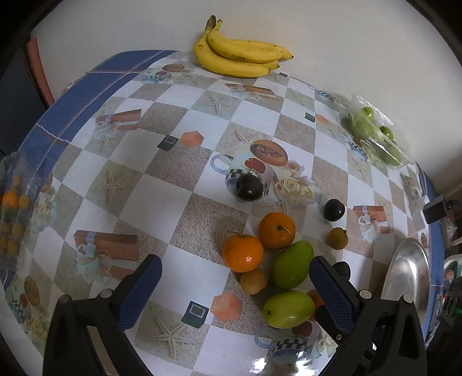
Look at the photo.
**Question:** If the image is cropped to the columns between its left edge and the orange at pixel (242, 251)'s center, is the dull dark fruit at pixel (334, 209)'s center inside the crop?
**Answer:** No.

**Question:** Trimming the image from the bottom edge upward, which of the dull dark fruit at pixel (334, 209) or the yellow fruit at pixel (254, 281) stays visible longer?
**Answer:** The dull dark fruit.

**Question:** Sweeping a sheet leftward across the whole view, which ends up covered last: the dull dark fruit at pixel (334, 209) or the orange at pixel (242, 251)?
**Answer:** The orange.

